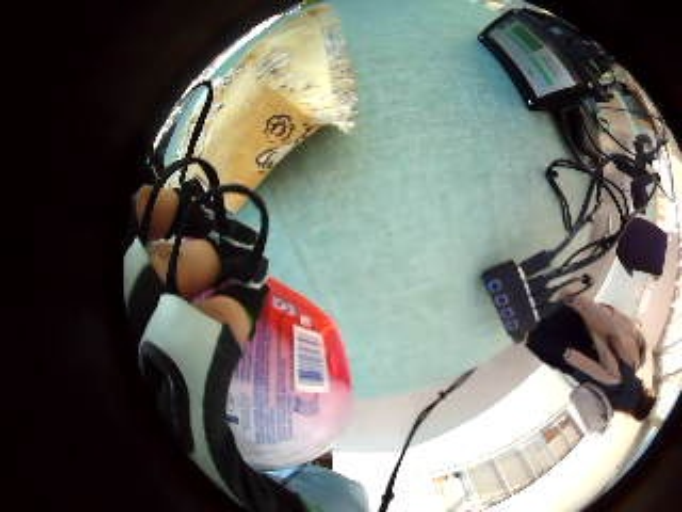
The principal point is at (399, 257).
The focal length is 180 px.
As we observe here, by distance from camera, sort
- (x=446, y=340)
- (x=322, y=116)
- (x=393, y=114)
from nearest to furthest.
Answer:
(x=322, y=116), (x=393, y=114), (x=446, y=340)

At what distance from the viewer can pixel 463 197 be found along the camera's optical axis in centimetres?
14.3

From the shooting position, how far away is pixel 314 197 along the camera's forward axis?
0.13 meters

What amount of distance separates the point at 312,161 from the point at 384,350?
0.21 metres

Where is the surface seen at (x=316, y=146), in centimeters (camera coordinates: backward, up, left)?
(-11.7, 9.5, 7.1)

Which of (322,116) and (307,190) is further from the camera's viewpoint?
(307,190)

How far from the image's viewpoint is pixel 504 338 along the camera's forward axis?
0.692 feet

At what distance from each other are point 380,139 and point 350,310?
16.1 centimetres

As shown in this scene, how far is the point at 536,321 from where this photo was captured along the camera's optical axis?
13.7 cm

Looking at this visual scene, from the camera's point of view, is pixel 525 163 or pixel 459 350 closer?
pixel 525 163

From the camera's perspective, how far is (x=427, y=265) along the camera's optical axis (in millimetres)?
160

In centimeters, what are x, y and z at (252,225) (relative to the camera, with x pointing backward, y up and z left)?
(-13.0, 3.3, 14.6)

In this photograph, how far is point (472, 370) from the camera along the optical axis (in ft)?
0.75

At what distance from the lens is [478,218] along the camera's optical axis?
150 millimetres

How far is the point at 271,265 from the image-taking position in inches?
5.74

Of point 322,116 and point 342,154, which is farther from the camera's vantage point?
point 342,154

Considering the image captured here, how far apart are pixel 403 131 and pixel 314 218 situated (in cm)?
10.7

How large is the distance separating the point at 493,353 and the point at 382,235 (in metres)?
0.24

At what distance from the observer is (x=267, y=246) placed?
0.458ft

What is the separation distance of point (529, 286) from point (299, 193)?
23.6 cm

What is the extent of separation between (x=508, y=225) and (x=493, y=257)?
0.04 meters

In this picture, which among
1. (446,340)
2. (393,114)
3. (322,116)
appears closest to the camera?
(322,116)

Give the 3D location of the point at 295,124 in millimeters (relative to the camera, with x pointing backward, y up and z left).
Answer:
(-72, 81, 64)
